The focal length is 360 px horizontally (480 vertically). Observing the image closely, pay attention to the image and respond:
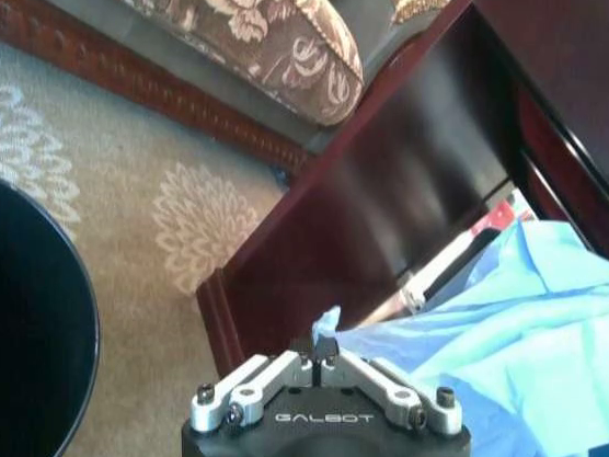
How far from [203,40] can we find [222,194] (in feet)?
1.311

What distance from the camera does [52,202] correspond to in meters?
0.605

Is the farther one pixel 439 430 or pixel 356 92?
pixel 356 92

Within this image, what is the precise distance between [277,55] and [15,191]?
606mm

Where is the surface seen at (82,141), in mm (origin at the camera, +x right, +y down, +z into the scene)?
(-454, -133, 716)

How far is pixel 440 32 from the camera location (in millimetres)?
562

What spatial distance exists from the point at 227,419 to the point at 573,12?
23.20 inches

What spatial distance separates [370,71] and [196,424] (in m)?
1.155

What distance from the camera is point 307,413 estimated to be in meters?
0.134

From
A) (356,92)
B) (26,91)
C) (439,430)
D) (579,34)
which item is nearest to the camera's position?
(439,430)

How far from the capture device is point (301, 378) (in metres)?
0.164

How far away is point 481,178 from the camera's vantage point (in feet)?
3.718

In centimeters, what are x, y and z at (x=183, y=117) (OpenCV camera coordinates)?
(-29.9, -20.5, 87.4)

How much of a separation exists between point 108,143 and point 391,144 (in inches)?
23.74

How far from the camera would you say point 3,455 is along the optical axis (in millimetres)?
386

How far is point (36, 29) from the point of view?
0.590 m

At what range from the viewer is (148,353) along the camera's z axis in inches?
24.29

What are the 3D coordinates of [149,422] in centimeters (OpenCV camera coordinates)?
(-24.9, 23.3, 56.3)

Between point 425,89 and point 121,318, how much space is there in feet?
2.000

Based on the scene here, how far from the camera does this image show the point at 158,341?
0.643 meters

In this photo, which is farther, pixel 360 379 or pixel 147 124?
pixel 147 124

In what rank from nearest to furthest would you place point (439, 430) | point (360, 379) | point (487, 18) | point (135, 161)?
1. point (439, 430)
2. point (360, 379)
3. point (487, 18)
4. point (135, 161)

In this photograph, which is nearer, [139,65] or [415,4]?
[139,65]
